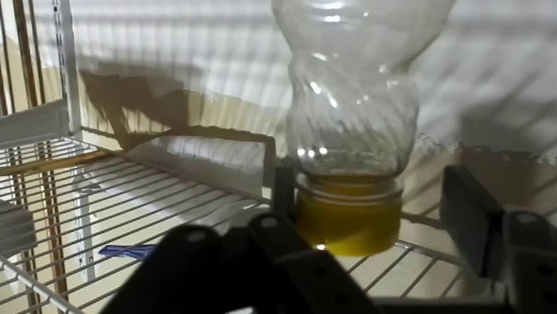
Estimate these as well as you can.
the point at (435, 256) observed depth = 43.2 cm
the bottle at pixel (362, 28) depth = 13.8 cm
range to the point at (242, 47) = 55.2 cm
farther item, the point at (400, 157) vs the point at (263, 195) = The point at (263, 195)
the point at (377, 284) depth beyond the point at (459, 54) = 7.6 cm
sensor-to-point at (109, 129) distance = 76.4 cm
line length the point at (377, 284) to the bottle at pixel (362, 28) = 38.0 cm
